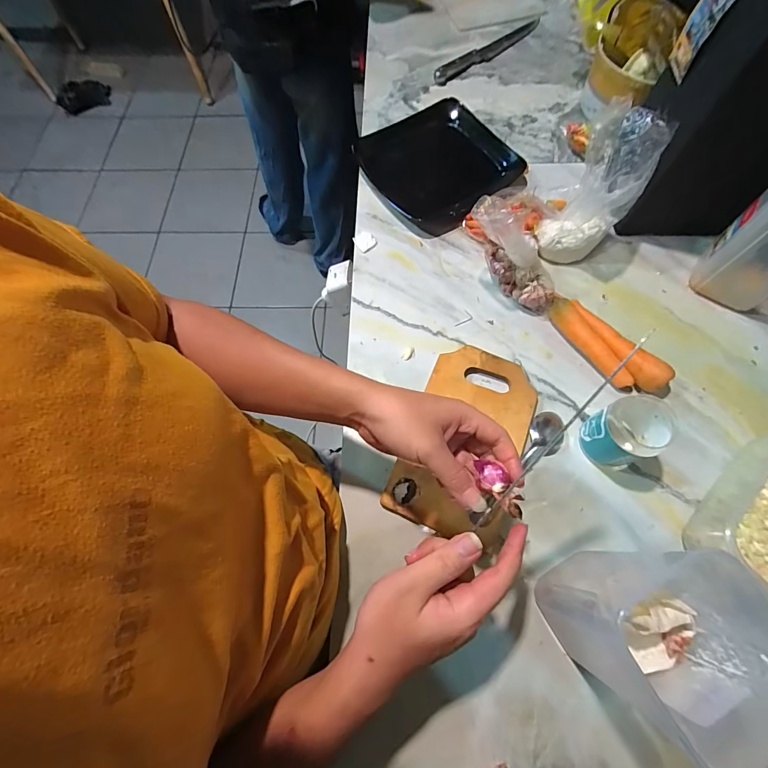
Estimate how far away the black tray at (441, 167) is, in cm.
62.8
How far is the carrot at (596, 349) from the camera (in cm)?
50.3
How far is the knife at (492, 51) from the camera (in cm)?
75.2
